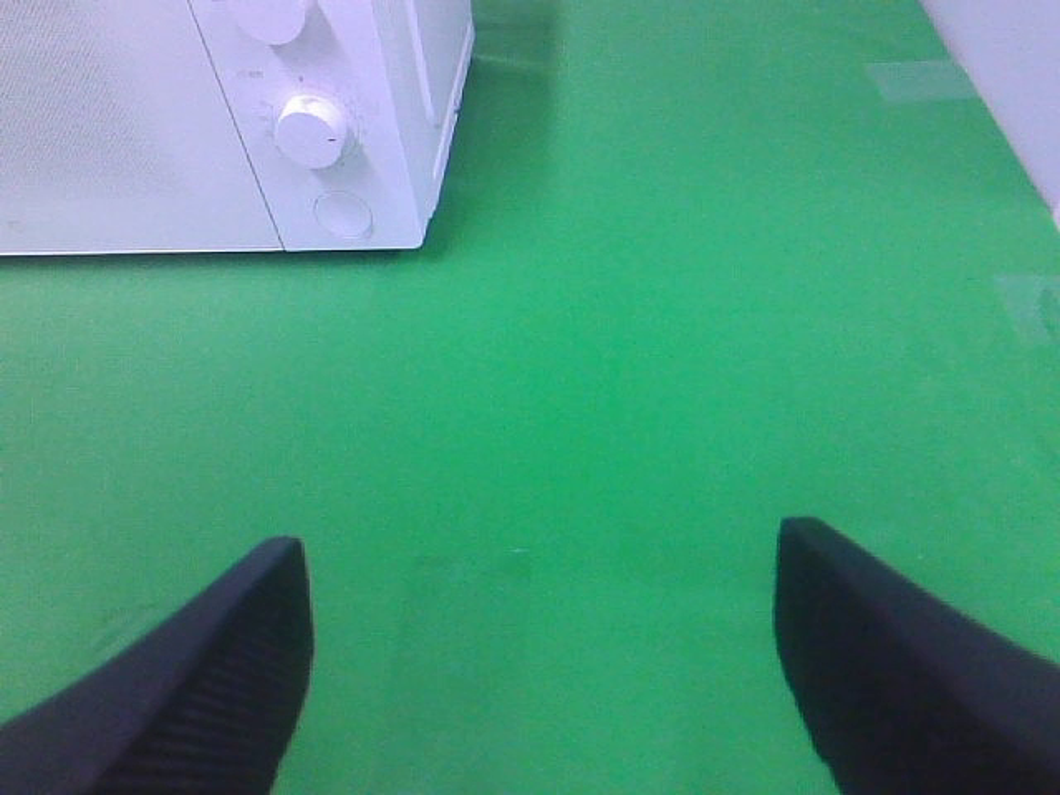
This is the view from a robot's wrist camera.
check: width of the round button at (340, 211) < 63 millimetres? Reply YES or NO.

YES

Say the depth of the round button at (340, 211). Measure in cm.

51 centimetres, roughly.

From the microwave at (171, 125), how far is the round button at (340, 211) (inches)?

roughly 4 inches

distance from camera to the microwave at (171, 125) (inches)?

Maybe 19 inches.

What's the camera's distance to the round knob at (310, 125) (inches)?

Around 18 inches.

